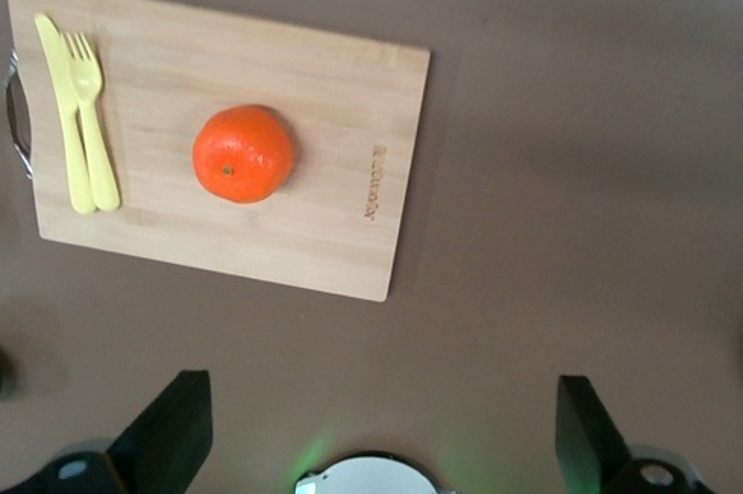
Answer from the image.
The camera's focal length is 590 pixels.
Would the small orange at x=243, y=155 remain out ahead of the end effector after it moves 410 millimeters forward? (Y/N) N.
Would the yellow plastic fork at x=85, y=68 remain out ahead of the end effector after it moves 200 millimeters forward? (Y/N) Y.
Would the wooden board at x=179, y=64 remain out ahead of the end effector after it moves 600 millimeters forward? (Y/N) N.
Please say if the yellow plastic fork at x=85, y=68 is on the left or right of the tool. left
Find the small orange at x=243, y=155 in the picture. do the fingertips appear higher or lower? Lower.
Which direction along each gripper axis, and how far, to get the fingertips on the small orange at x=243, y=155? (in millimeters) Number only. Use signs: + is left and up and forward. (123, 60, 278)
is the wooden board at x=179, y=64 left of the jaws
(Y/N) Y.
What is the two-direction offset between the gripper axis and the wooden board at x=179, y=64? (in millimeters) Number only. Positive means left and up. (183, 131)
